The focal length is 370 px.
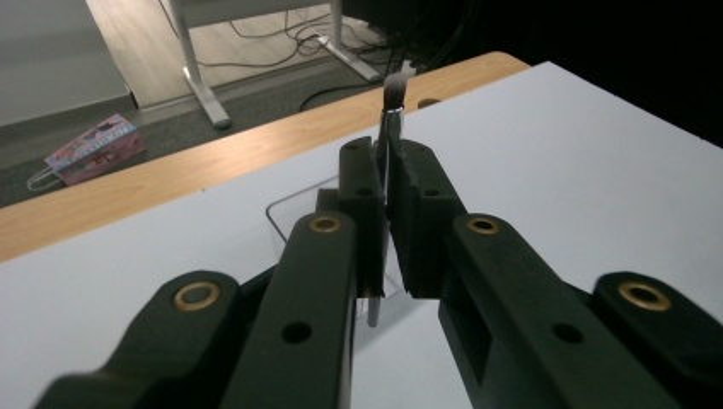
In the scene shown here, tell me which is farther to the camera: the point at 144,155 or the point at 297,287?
the point at 144,155

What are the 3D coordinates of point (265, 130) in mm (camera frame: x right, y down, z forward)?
(-129, -99, 494)

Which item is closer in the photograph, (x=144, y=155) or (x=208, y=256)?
(x=208, y=256)

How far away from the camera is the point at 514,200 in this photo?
0.402 m

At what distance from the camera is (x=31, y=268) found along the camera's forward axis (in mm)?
309

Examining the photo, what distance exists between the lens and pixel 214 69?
1.833m

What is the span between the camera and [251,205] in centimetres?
37.5

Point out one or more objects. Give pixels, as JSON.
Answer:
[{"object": "slim dark brush", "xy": [389, 128]}]

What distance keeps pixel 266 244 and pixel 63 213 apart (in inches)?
8.74

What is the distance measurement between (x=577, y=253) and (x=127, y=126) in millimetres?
1460

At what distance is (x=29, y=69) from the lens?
129.5 cm

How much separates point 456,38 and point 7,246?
1.534 meters

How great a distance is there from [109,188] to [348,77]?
161.3 cm

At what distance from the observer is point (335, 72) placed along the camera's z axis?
1.901m

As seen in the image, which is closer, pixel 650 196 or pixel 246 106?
pixel 650 196

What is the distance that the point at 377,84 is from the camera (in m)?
1.826

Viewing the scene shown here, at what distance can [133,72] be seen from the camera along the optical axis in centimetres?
176.5

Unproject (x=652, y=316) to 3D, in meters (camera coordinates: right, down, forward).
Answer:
(0.045, 0.017, 0.057)
